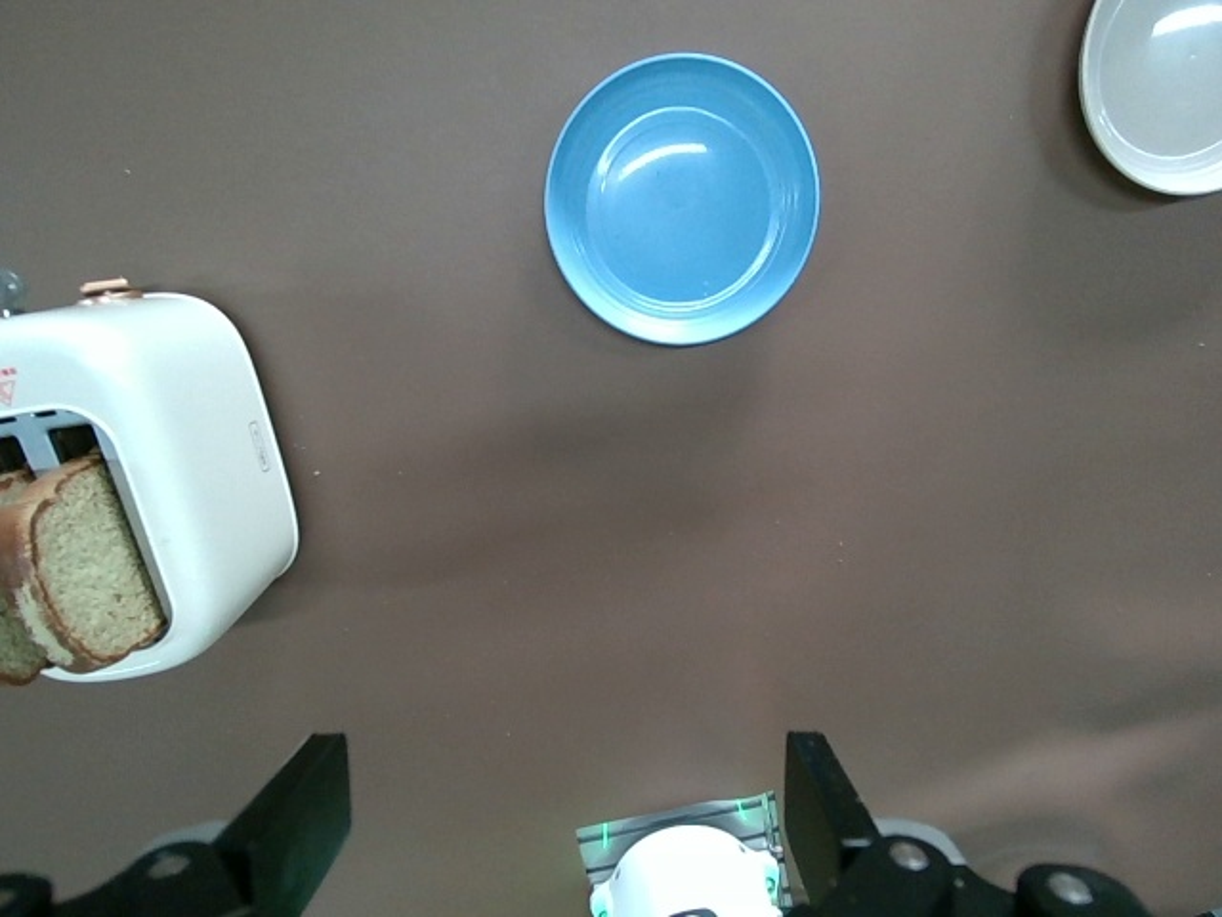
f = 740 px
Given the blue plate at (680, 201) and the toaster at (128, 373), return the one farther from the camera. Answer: The blue plate
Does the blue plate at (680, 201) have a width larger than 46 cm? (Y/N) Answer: N
